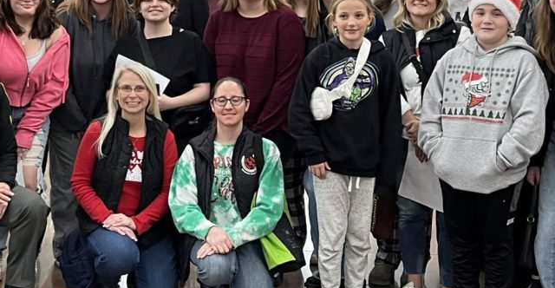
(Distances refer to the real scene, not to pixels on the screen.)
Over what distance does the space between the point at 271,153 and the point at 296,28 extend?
2.18 ft

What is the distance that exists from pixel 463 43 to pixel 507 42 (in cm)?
19

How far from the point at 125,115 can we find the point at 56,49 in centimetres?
55

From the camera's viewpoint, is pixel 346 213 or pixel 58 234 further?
pixel 58 234

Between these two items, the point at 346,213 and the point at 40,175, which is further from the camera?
the point at 40,175

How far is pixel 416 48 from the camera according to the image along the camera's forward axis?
3.89 m

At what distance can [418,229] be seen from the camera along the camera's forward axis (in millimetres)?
3954

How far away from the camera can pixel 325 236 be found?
3672 mm

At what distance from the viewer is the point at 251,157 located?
369 cm

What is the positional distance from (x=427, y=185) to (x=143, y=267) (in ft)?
4.40

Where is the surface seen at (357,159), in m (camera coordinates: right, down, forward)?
(0.34, 0.06, 3.58)

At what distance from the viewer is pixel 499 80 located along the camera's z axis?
133 inches

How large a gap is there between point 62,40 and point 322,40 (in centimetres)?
127

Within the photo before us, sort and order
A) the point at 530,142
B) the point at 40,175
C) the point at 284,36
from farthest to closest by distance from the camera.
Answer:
the point at 40,175, the point at 284,36, the point at 530,142

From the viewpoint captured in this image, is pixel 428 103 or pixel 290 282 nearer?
pixel 428 103

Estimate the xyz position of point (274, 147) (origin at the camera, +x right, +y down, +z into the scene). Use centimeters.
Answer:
(-1, 2, 371)

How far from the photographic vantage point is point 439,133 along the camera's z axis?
11.5 feet

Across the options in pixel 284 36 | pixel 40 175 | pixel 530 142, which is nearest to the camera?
pixel 530 142

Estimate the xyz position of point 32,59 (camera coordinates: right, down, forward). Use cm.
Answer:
(-119, -41, 400)

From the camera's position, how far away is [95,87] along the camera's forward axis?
416 centimetres

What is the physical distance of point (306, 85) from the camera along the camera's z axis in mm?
3621

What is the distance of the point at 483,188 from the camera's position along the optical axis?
11.0 ft

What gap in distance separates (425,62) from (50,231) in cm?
272
